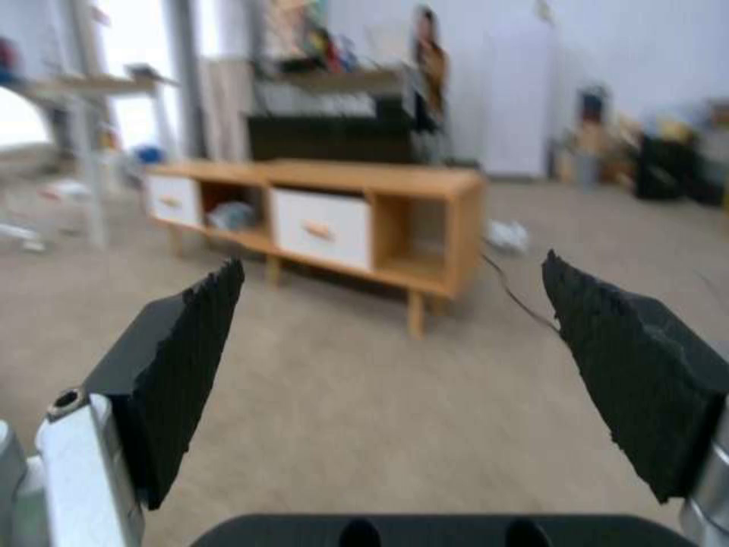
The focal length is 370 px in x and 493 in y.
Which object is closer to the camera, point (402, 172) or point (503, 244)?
point (402, 172)

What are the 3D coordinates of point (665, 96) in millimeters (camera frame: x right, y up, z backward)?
(2633, 1160, -3230)

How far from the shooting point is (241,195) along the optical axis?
188.2cm

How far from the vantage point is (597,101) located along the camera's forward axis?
118.39 inches

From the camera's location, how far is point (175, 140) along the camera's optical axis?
3.532 metres

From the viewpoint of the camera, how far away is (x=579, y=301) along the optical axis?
9.8 cm

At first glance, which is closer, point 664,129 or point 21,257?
point 21,257

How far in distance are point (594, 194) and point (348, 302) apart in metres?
2.402

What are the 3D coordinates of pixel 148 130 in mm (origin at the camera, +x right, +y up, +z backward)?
(-2176, 1075, -3689)

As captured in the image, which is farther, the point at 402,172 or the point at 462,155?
the point at 462,155

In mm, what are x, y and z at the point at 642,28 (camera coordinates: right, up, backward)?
(2390, 1582, -3174)

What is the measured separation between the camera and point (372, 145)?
1.566 metres

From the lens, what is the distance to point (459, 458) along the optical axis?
0.837 m

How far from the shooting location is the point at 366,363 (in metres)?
1.156

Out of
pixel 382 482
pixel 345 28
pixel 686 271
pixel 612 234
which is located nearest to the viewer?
pixel 382 482

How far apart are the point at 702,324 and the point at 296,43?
8.852ft

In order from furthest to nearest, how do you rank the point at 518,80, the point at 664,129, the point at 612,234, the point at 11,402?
the point at 518,80, the point at 664,129, the point at 612,234, the point at 11,402

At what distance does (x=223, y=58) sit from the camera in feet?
7.376

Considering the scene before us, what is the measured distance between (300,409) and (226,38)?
1.921 m

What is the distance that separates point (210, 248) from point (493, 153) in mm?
2598

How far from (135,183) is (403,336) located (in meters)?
3.787

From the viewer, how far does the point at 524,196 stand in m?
2.954

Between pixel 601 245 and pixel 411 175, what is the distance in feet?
4.173
